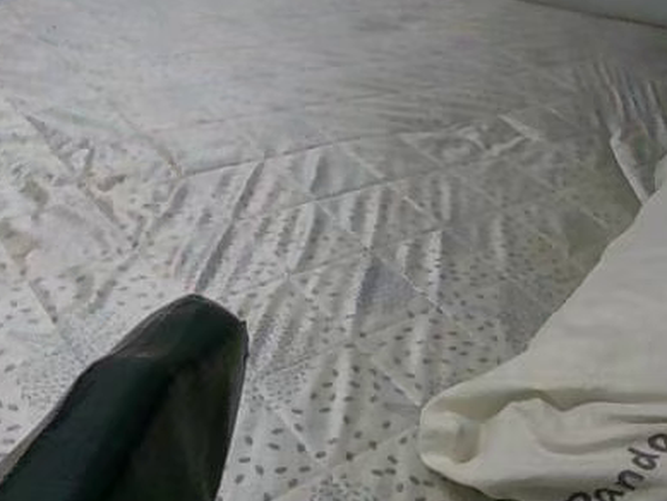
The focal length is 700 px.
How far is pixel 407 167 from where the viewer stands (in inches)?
35.01

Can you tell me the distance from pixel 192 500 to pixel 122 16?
117.4 centimetres

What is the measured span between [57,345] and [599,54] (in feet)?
3.648

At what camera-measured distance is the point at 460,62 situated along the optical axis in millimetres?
1190

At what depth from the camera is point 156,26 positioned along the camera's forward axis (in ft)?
3.729

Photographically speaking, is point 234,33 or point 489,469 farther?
point 234,33

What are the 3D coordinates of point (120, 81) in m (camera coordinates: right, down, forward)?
(-0.277, -0.220, 0.980)

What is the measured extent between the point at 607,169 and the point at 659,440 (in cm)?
61.9

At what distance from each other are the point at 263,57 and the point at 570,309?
699 millimetres

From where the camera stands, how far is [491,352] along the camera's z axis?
2.098ft

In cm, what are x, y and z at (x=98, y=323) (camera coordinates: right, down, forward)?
(-20.0, 6.4, 62.1)

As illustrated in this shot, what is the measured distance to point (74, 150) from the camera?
2.741ft

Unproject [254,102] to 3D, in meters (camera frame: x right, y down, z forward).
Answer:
(-0.104, -0.197, 0.976)

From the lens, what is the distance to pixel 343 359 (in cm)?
61.4

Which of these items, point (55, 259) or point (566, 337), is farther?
point (55, 259)

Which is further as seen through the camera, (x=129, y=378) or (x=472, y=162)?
(x=472, y=162)

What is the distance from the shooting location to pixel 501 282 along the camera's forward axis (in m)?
0.727

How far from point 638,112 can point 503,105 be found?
0.245 m

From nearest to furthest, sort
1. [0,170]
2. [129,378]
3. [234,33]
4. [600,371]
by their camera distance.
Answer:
1. [129,378]
2. [600,371]
3. [0,170]
4. [234,33]

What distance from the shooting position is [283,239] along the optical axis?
0.742 metres

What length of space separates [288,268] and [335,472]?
242 millimetres

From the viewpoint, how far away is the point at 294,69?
3.532ft

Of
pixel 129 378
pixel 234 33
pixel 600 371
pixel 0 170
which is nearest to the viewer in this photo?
pixel 129 378
